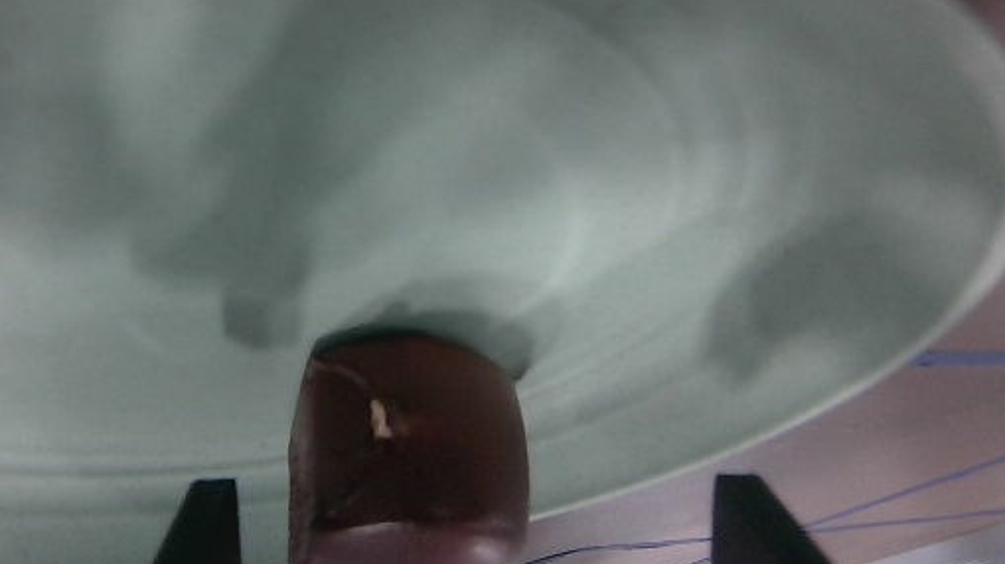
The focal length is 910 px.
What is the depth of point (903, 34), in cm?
7.2
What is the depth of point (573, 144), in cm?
11.3
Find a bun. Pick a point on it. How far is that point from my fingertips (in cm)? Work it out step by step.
Where the fingertips would meet: at (470, 510), depth ≈ 16.0 cm
Bun: at (405, 468), depth ≈ 13.8 cm
Forward = object depth − fingertip depth = 13.8 − 16.0 = -2.2 cm
Right of the fingertips ≈ -1.1 cm
Down from the fingertips ≈ -1.4 cm
Total distance = √(forward² + right² + down²) = √((-2.2)² + (-1.1)² + (-1.4)²) = 2.8 cm
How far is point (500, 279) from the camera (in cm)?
14.5
